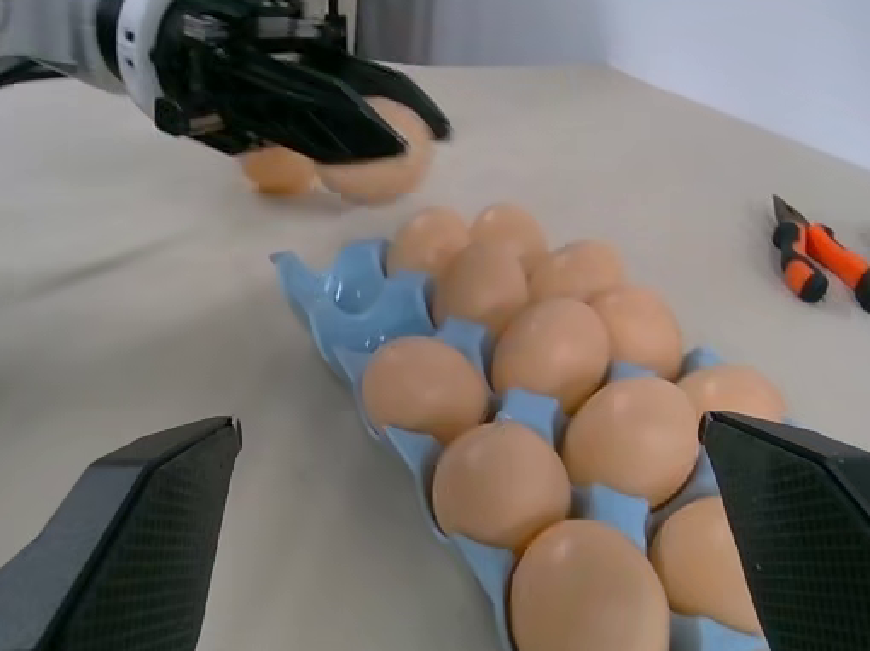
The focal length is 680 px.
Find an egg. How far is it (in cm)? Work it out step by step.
Position in the image: (589, 612)
Opposite edges: (512, 579), (669, 642)
Size in pixels = √((669 - 512)² + (642 - 579)²) = 169 px
Actual size ≈ 4.2 cm
Distance = focal length · actual size / size in pixels = 680 · 4.2 / 169 = 16.9 cm
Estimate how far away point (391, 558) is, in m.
0.221
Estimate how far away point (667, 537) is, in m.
0.197
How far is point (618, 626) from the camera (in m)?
0.168
